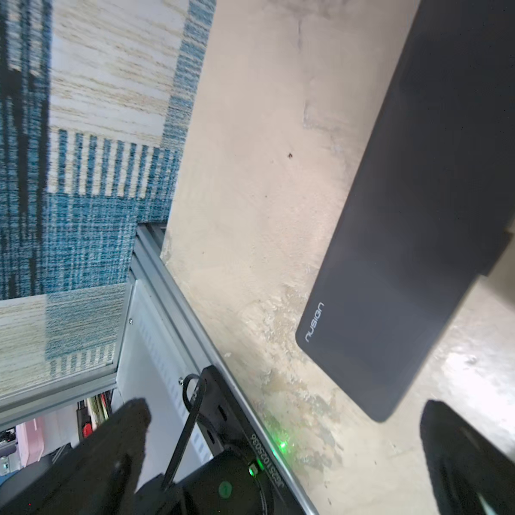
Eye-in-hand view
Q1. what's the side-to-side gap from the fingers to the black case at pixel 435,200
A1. right 2.9in

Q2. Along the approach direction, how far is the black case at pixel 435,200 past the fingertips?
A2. around 3.1in

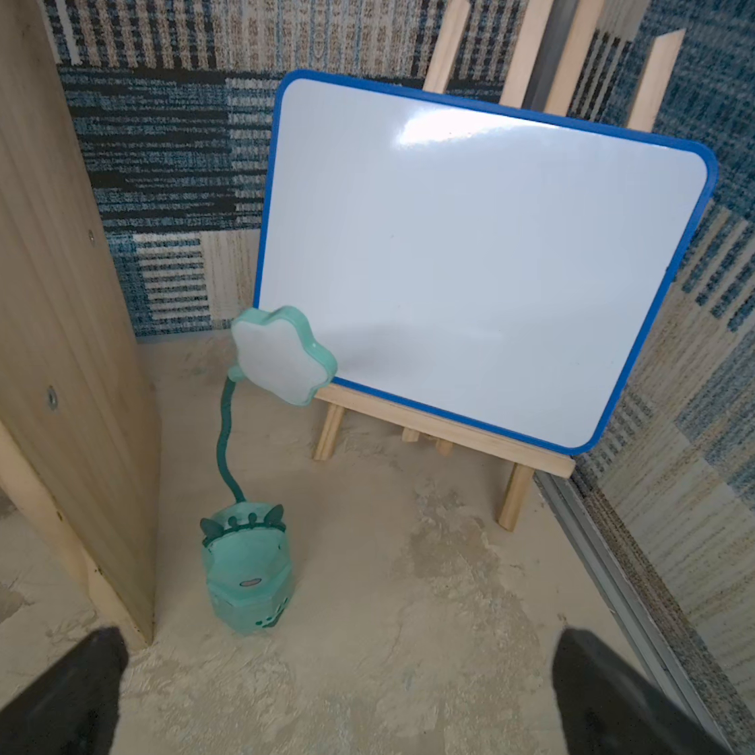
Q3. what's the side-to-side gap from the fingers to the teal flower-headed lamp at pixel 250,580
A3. left 2.3in

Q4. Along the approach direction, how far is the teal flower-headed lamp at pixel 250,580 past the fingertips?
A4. around 5.9in

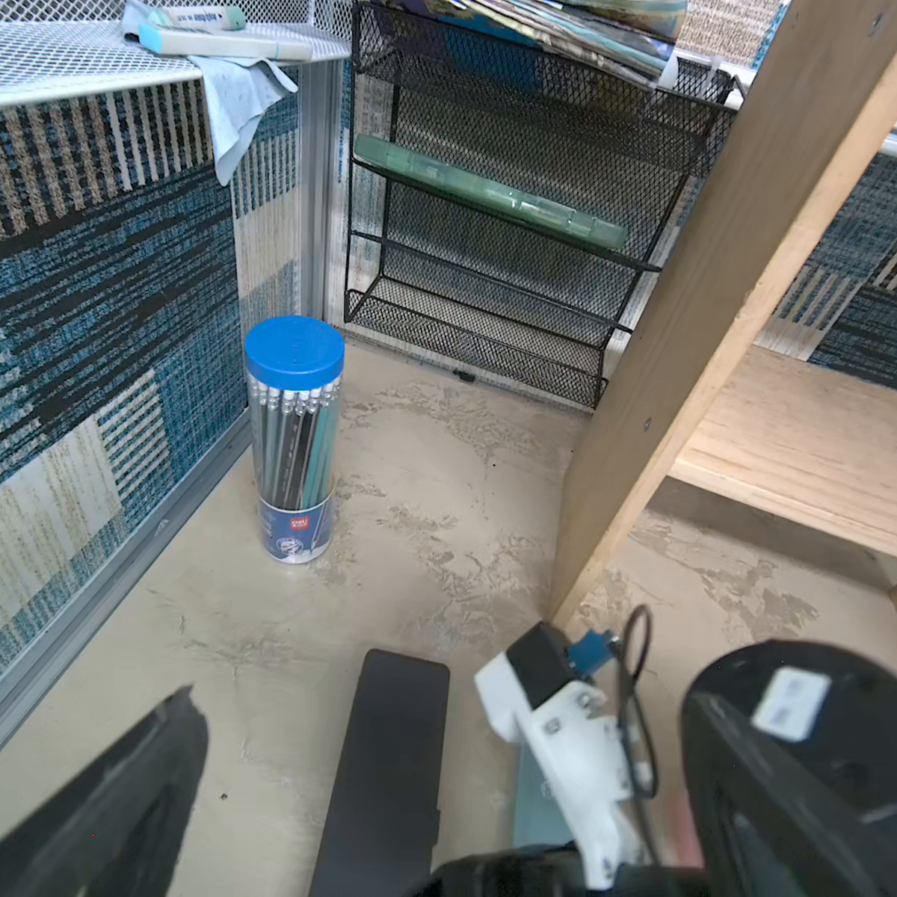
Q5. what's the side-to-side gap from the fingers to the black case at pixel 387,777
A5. left 1.6in

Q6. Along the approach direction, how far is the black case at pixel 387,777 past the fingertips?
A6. around 5.8in

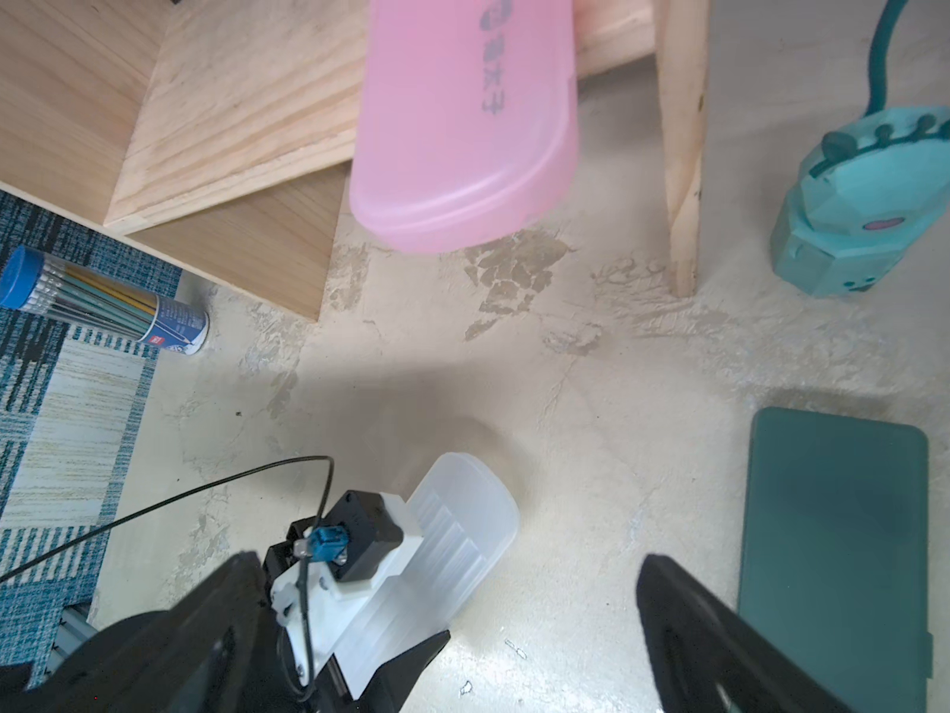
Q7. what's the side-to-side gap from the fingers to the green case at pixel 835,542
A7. right 8.0in

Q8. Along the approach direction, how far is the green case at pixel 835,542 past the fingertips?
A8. around 3.4in

